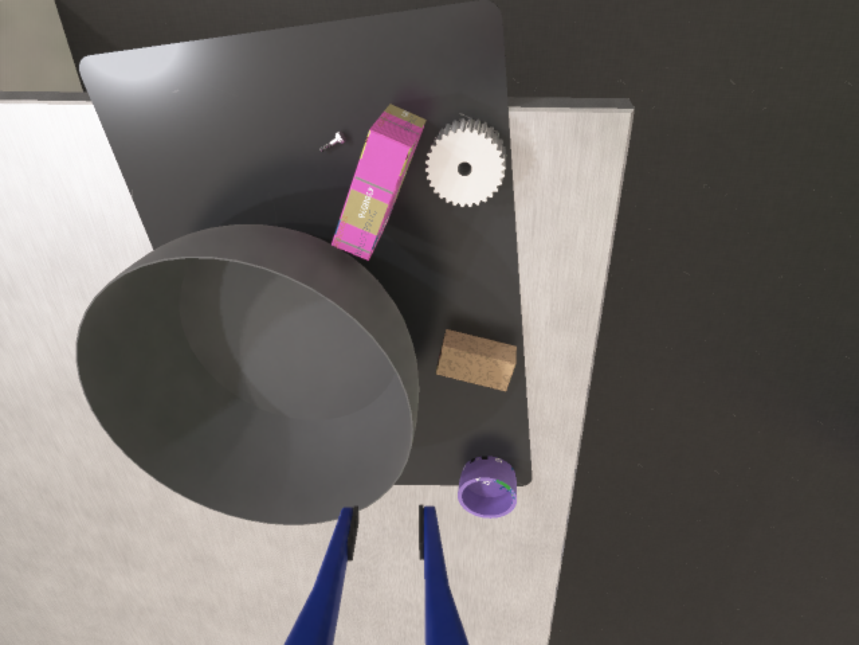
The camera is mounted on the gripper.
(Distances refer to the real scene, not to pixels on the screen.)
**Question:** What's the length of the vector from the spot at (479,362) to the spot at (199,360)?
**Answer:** 23.2 cm

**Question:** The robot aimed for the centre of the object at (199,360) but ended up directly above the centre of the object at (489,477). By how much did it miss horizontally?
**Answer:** 20.9 cm

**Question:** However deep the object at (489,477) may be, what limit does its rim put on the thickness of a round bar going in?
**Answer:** 4.2 cm

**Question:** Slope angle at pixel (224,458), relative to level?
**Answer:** 79 degrees

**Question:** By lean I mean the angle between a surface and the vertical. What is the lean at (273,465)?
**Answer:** 15 degrees

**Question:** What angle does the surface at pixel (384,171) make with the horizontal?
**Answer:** 0 degrees

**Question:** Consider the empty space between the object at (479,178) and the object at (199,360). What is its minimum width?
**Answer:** 6.8 cm

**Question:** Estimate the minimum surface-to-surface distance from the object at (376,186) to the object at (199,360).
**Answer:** 1.0 cm

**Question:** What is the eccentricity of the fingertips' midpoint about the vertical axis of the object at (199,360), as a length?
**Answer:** 18.1 cm

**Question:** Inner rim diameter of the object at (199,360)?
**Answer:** 22.0 cm

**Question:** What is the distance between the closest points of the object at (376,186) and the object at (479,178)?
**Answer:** 0.8 cm

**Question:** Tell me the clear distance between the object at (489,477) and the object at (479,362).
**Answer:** 8.8 cm

